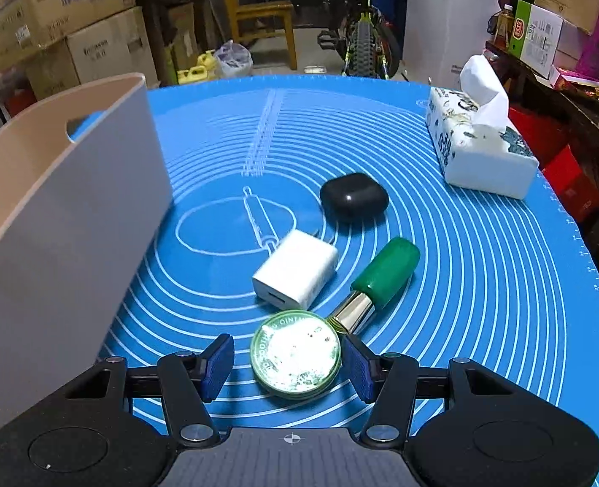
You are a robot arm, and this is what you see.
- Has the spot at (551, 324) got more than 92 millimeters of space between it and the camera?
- Yes
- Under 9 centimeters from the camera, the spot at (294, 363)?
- No
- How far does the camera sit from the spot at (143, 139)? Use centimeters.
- About 19.1 centimeters
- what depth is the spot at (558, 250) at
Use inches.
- About 8.6 inches
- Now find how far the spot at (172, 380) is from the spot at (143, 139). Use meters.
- About 0.176 meters
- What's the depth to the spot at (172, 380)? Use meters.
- About 0.075 meters
